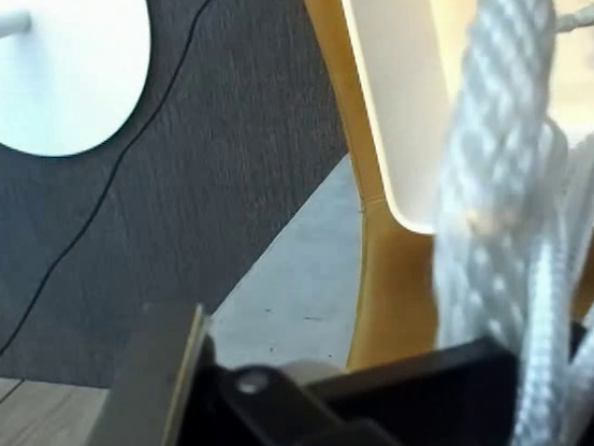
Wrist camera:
- relative depth the point at (70,181) wrt the point at (337,342) (m): 0.90
- the point at (292,260) camera range (m): 1.05
- farther from viewpoint the point at (133,288) vs the point at (176,44): point at (133,288)
- the point at (160,430) camera distance (m): 0.11
